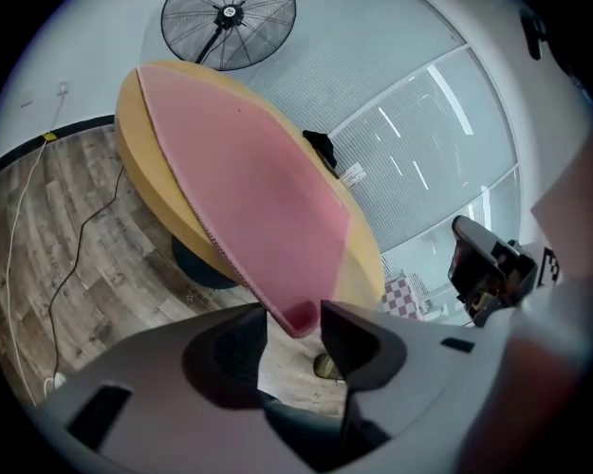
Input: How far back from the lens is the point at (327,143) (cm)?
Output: The camera is 73.3 cm from the point at (327,143).
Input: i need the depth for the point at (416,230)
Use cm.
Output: Roughly 102.8 cm.
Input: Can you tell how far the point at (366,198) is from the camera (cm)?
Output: Its depth is about 101.4 cm.
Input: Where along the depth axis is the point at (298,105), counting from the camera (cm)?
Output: Approximately 76.6 cm.
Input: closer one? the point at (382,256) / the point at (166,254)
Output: That would be the point at (166,254).
